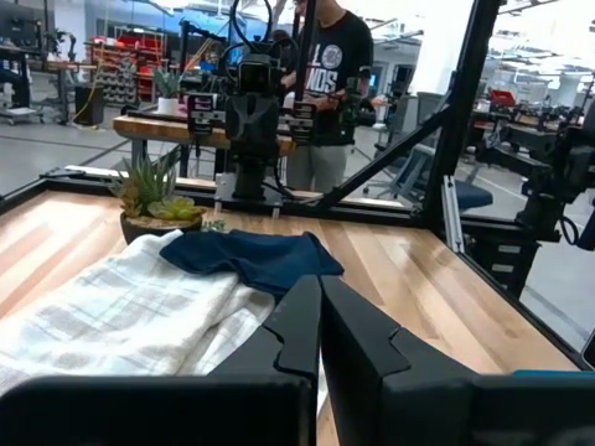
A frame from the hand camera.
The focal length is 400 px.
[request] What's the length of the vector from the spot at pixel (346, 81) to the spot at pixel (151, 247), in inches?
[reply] approx. 62.6 in
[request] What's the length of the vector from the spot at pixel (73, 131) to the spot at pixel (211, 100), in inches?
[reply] approx. 211.8 in
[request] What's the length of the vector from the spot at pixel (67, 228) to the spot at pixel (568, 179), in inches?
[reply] approx. 34.7 in
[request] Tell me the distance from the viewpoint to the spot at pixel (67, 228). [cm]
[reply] approx. 57.7 cm
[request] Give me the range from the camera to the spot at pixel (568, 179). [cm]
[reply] approx. 77.3 cm
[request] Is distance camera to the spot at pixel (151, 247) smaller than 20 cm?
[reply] no
